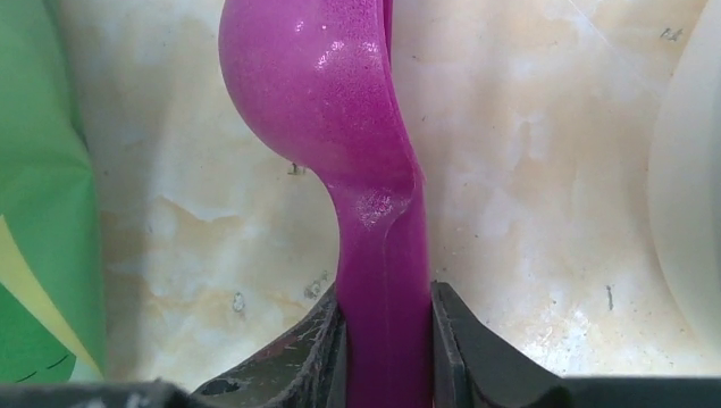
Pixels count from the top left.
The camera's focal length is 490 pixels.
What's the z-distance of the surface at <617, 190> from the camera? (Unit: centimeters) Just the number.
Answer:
14.3
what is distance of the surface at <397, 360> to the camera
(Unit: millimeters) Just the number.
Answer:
118
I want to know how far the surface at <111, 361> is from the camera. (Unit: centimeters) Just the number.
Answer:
16.2
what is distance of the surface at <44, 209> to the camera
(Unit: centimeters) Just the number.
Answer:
11.5
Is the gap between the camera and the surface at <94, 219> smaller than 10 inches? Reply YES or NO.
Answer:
YES.
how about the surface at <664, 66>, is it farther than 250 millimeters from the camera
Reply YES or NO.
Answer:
NO.
